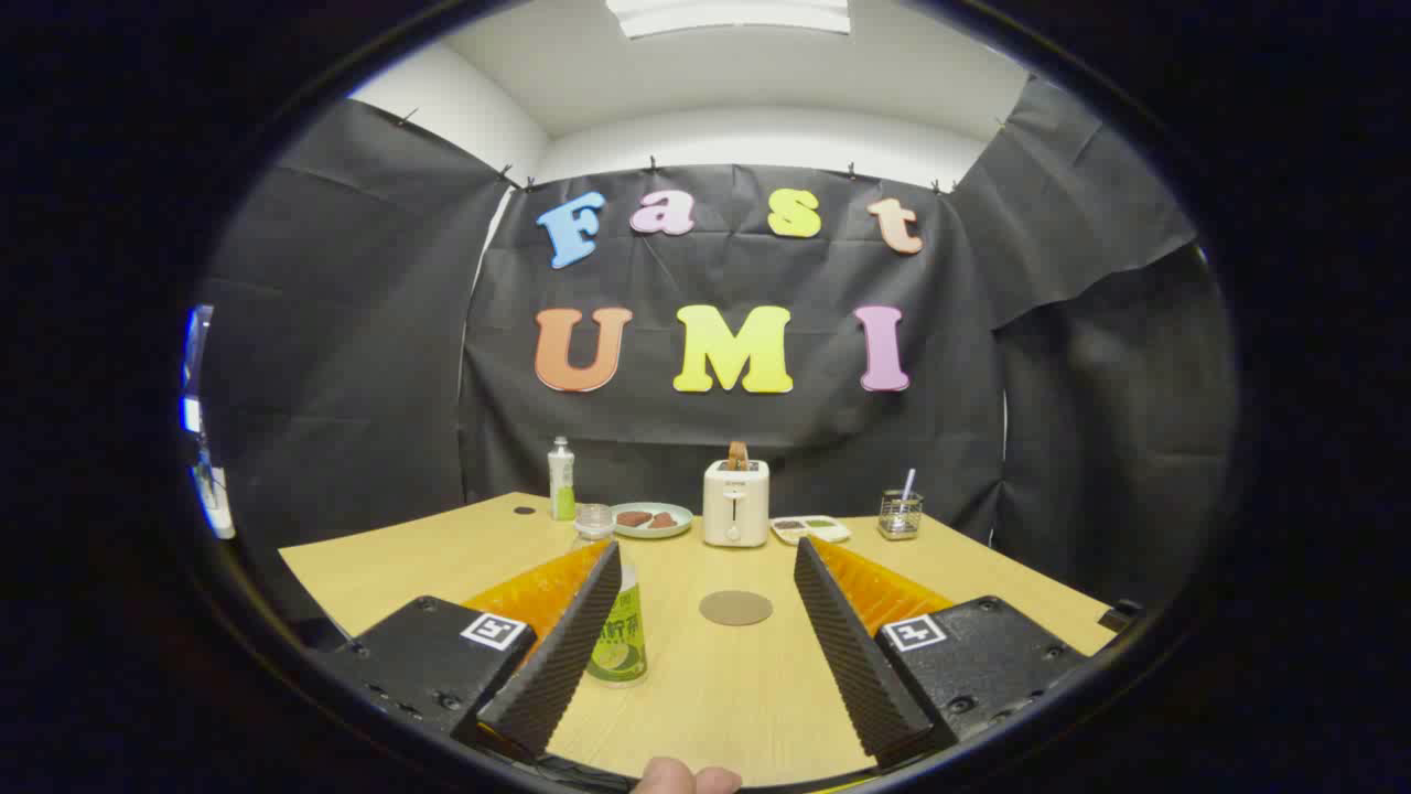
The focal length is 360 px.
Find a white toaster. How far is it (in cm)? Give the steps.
Pixel: (735, 503)
Edge pixels: (703, 503), (767, 503)
Span in pixels = 767 − 703 = 64 px
Actual span ≈ 11.7 cm
Depth = focal length × actual span ÷ span in pixels = 360 × 11.7 ÷ 64 = 65.8 cm
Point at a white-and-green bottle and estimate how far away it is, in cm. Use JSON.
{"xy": [562, 480], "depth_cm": 70.6}
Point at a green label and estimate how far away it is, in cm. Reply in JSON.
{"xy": [620, 634], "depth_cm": 19.8}
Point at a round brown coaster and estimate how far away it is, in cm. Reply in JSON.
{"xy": [735, 608], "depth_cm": 37.0}
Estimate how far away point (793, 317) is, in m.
0.99
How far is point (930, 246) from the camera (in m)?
0.94
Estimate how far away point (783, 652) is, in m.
0.27
